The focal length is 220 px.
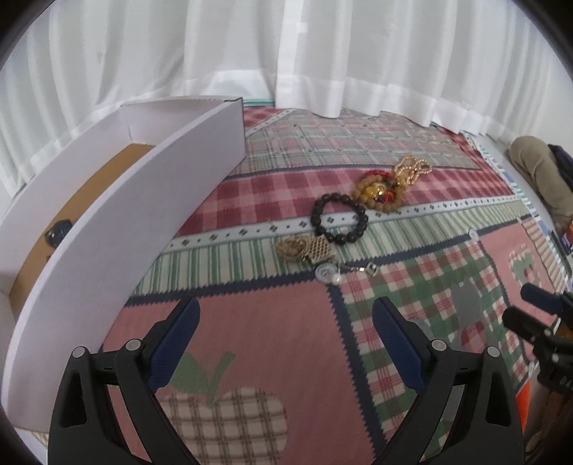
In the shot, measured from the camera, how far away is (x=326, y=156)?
0.327 meters

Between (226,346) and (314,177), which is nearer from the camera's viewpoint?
(226,346)

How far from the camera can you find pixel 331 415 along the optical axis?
0.125 meters

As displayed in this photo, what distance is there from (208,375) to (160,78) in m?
0.576

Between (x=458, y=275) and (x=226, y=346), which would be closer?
(x=226, y=346)

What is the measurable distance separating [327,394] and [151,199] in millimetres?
227

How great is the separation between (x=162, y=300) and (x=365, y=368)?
192 mm

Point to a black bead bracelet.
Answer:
[338,219]

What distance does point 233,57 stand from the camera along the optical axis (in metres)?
0.387

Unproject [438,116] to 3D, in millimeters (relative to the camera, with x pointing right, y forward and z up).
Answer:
(462, 467, 362)

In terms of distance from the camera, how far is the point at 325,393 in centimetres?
13.8

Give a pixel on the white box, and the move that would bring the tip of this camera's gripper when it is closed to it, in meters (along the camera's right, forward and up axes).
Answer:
[118,229], offset (-0.141, 0.017, 0.041)

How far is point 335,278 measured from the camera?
0.202m

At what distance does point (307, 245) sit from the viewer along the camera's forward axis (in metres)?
0.224

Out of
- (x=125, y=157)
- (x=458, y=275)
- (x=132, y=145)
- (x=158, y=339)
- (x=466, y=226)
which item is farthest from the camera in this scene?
(x=132, y=145)

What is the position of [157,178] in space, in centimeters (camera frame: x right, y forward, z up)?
(-11.8, 17.4, 5.4)

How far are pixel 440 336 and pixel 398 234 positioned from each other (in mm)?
128

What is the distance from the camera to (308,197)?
26.8cm

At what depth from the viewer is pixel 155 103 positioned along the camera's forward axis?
0.275m
